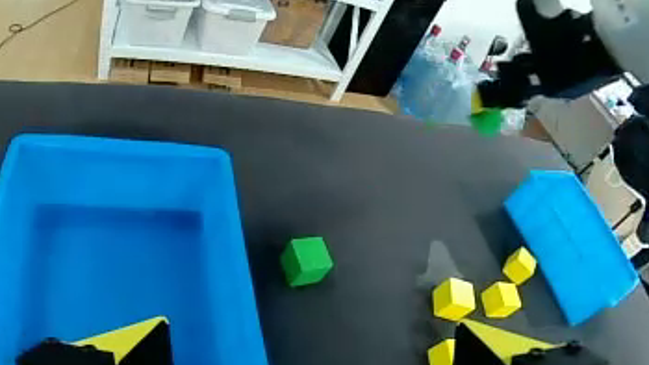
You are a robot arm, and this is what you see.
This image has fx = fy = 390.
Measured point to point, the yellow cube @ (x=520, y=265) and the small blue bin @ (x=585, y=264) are 10.0 centimeters apart.
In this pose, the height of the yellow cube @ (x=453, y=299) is 3.1 centimeters.
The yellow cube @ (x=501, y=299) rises 3.0 centimeters from the table.
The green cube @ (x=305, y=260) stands 2.9 centimeters high.
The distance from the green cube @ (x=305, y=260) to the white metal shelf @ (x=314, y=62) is 162.7 centimeters.
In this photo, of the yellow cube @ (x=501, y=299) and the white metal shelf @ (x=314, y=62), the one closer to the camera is the yellow cube.
